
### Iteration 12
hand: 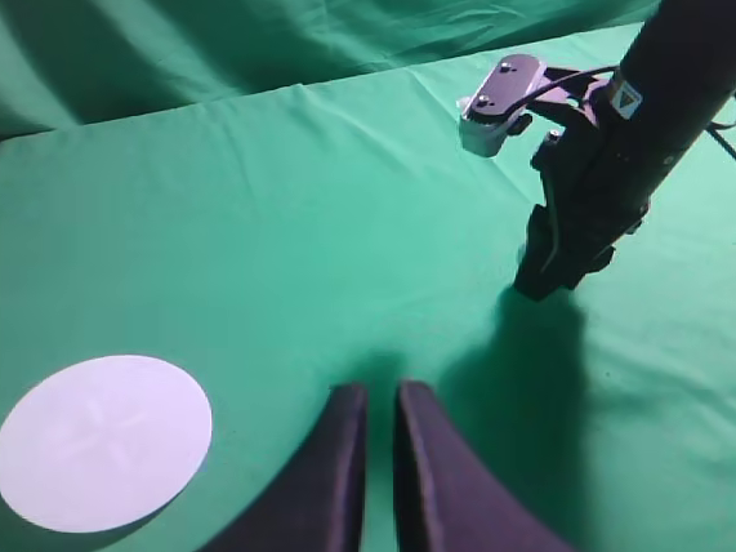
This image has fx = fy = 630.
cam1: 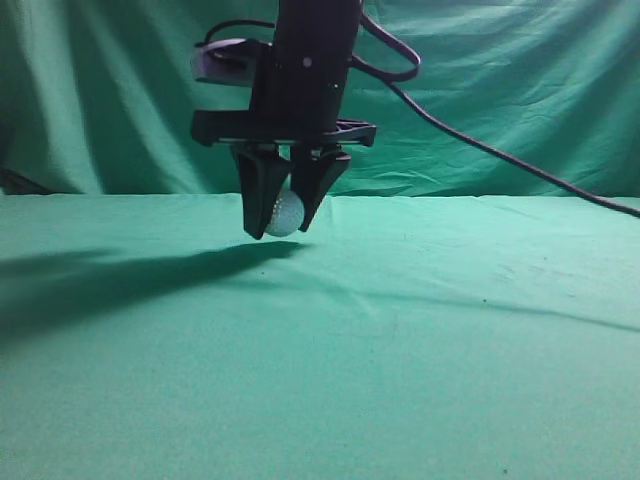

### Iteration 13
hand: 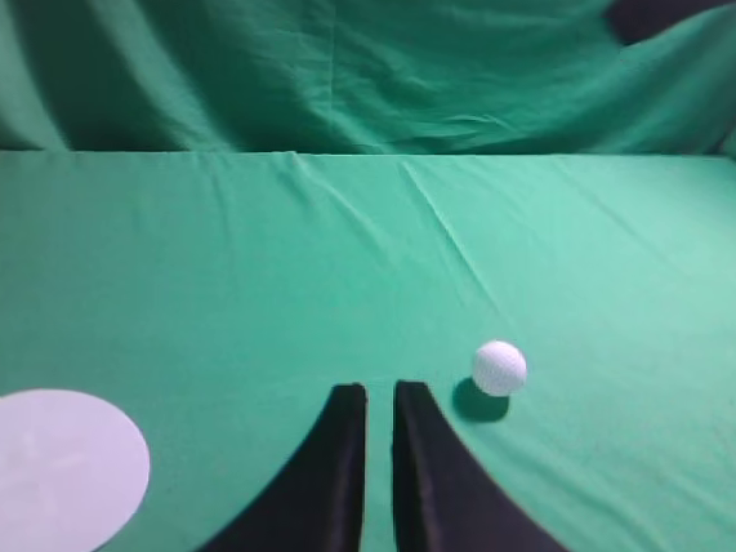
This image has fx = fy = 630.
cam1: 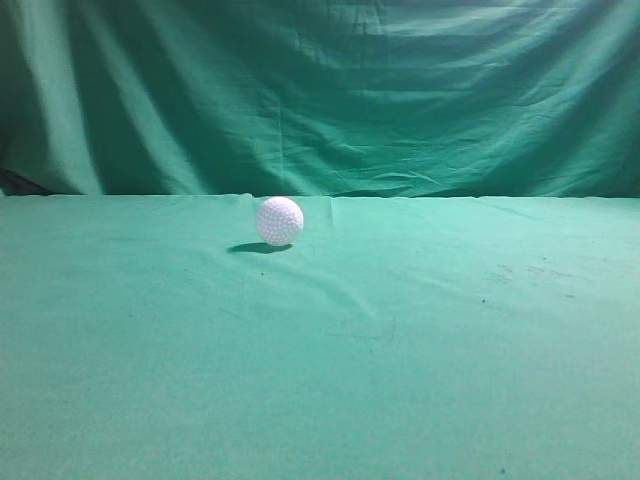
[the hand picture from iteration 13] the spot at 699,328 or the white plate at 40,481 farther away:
the spot at 699,328
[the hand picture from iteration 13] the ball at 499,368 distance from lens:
45.2cm
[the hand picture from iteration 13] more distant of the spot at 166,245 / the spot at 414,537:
the spot at 166,245
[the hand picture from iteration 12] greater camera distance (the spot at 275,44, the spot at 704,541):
the spot at 275,44
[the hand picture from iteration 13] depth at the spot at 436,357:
49.9cm
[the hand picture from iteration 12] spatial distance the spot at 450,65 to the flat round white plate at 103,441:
56.0cm
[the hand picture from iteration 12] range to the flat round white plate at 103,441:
37.2cm
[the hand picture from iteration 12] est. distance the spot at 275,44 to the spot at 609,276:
44.7cm
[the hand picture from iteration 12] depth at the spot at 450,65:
73.9cm
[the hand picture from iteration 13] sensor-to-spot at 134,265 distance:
53.1cm
